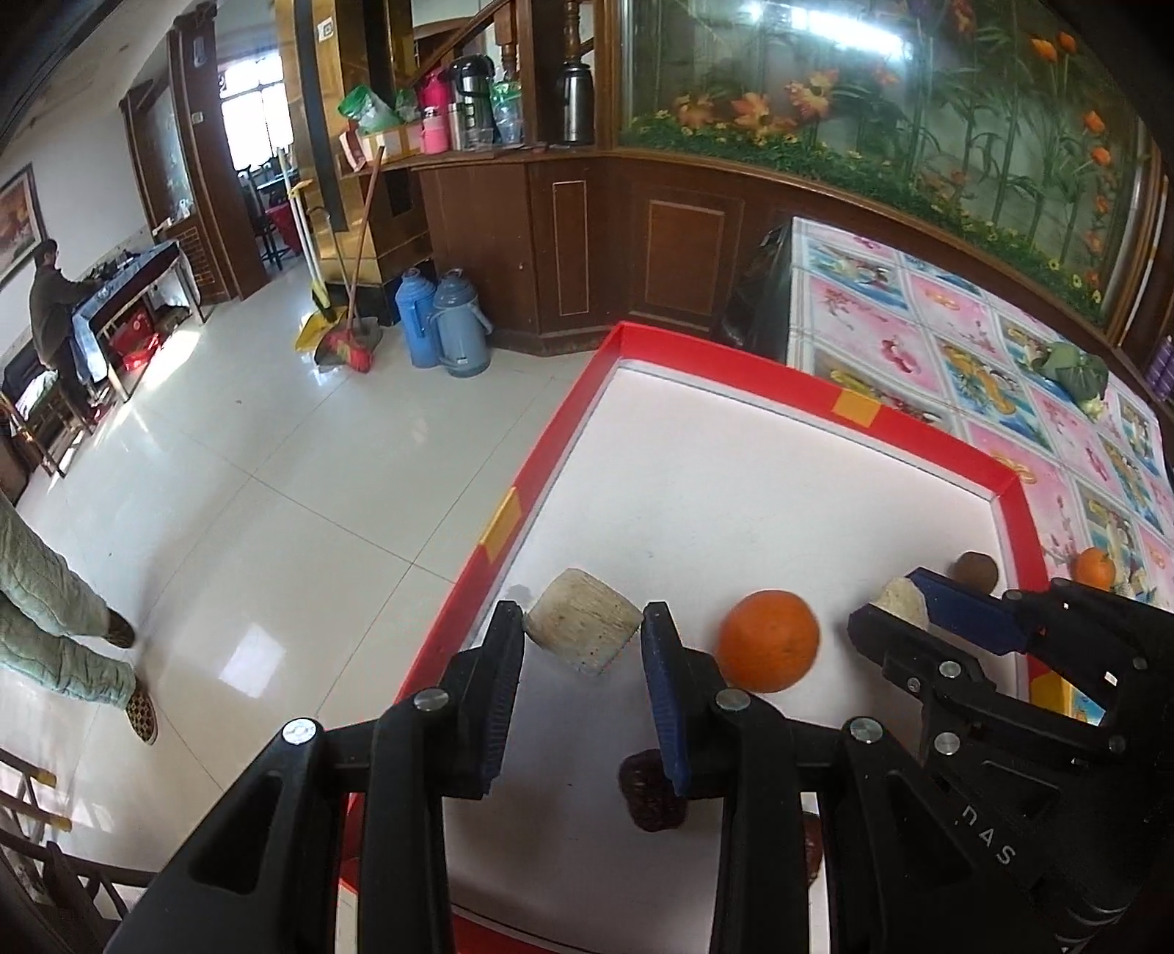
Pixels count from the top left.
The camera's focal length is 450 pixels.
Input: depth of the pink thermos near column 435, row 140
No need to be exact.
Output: 113cm
